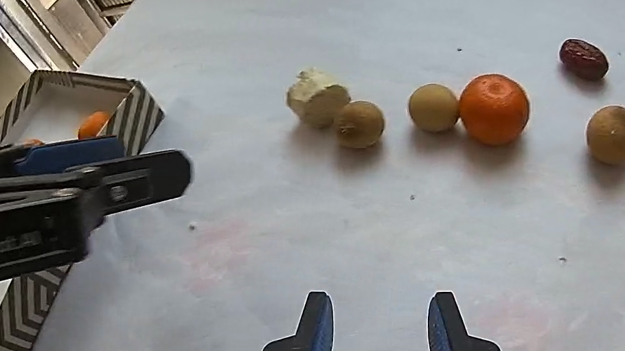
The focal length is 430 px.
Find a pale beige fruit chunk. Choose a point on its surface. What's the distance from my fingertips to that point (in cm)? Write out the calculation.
Where the fingertips would meet: at (376, 315), depth ≈ 12.9 cm
Pale beige fruit chunk: at (314, 97), depth ≈ 20.6 cm
Forward = object depth - fingertip depth = 20.6 - 12.9 = 7.7 cm
Right of the fingertips ≈ -3.0 cm
Down from the fingertips ≈ -8.7 cm
Total distance = √(forward² + right² + down²) = √(7.7² + (-3.0)² + (-8.7)²) = 12.0 cm
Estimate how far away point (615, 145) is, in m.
0.165
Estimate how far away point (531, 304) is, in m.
0.158
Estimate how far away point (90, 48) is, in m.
1.650
